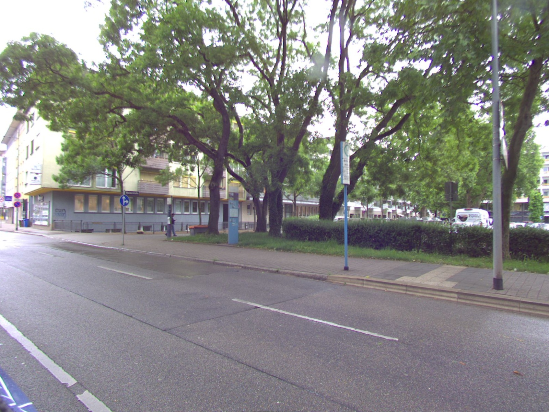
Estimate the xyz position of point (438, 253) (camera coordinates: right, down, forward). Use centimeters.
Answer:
(611, 173, 1290)

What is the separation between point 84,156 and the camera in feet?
77.1

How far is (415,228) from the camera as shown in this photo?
13.7 metres

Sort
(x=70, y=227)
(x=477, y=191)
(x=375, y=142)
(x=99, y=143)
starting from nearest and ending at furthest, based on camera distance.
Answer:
(x=375, y=142), (x=99, y=143), (x=70, y=227), (x=477, y=191)

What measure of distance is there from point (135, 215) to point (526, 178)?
174 ft

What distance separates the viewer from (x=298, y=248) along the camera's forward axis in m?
13.8

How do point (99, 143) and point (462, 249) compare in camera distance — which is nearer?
point (462, 249)

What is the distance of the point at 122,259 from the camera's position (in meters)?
12.5

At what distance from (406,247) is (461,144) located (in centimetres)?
1357

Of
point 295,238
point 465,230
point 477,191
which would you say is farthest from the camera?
point 477,191

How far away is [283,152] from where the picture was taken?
1828cm

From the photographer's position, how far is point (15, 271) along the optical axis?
913 centimetres

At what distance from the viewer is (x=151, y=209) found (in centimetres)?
3992

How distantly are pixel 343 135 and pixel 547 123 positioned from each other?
31.0 feet

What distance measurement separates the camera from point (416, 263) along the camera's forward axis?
10273 mm

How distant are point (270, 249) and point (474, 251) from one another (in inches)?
300

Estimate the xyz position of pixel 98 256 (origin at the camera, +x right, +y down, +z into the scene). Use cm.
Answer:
(-677, 190, 1305)

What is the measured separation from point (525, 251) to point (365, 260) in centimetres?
528

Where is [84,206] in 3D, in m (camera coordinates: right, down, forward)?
(-19.06, 0.07, 33.99)

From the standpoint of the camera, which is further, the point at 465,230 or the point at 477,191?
the point at 477,191

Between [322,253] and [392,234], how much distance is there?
3.26 m

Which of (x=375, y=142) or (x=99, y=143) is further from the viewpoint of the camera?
(x=99, y=143)

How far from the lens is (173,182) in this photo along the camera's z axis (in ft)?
135
